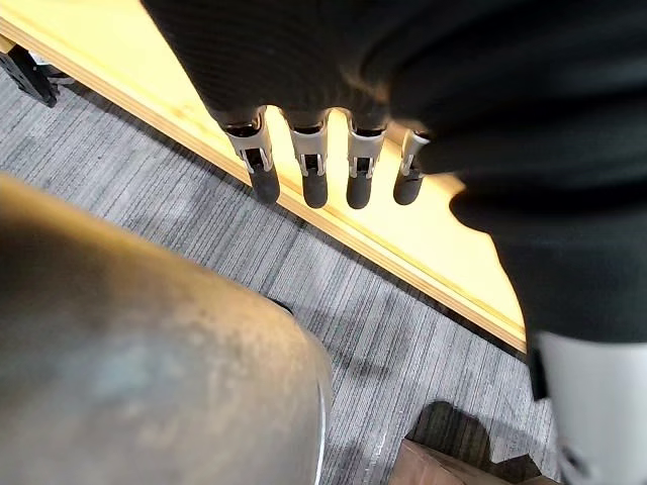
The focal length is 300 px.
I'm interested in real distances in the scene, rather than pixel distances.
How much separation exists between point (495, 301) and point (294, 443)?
1.476ft

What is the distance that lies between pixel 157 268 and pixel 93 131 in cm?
56.8

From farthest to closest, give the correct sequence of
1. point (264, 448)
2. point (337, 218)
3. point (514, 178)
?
point (337, 218) → point (264, 448) → point (514, 178)

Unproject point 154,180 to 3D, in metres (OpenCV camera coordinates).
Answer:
(-0.301, -0.121, 0.514)

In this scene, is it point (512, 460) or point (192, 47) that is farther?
point (512, 460)

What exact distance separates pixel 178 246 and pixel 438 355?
54.4 centimetres

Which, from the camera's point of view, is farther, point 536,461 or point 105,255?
point 536,461

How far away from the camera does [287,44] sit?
0.062 meters

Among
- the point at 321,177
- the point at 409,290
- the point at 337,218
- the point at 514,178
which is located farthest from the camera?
the point at 409,290

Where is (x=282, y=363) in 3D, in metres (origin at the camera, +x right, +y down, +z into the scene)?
(-0.019, 0.041, 0.112)

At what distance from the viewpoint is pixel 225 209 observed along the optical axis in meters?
0.542

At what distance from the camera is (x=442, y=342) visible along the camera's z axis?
0.644 meters

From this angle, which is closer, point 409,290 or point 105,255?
point 105,255

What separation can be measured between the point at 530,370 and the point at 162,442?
3.23 inches

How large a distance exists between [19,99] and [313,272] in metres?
0.543

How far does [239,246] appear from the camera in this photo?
54.0 cm

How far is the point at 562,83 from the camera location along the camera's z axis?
0.043 m

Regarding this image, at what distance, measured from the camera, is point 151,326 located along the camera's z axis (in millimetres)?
72

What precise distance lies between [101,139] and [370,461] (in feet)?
2.377

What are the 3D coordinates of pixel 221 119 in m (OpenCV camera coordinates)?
(-0.034, -0.041, 0.094)

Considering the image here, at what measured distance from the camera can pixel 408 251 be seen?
43.3cm

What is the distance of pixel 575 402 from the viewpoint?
0.057 meters

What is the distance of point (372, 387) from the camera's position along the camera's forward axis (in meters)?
0.582
